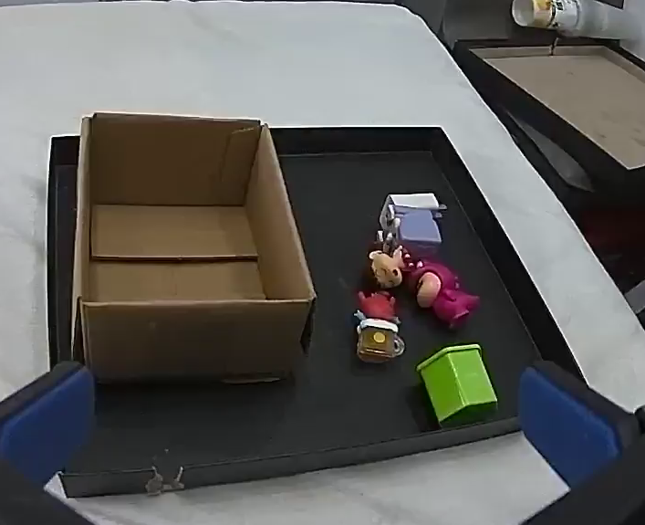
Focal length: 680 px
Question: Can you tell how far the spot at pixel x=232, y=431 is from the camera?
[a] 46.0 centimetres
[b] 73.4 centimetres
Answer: [a]

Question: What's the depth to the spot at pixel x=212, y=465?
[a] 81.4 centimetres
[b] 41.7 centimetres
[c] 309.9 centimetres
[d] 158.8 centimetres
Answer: [b]

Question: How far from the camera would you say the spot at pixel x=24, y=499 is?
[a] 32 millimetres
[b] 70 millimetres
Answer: [b]

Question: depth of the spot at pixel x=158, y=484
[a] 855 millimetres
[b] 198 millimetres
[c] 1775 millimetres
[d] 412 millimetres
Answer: [d]

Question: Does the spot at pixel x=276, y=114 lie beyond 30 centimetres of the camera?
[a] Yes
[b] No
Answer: [a]

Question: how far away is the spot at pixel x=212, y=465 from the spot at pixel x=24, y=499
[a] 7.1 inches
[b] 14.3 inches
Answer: [b]

